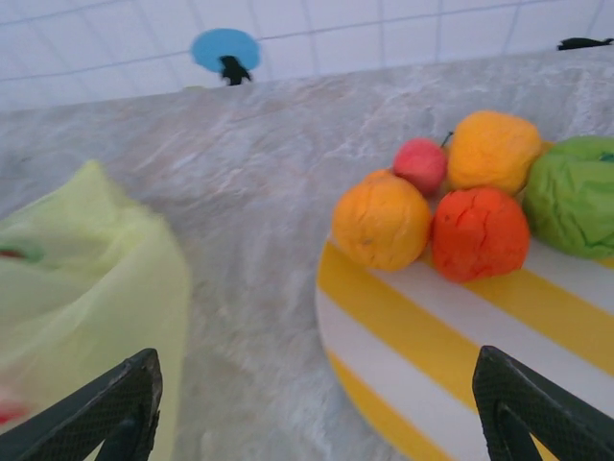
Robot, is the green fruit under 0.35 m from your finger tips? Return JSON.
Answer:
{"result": true}
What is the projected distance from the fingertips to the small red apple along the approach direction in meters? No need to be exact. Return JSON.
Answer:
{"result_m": 0.20}
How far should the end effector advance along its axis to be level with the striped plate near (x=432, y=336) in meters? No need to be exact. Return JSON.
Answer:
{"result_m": 0.12}
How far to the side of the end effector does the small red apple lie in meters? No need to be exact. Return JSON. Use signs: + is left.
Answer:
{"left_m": -0.08}
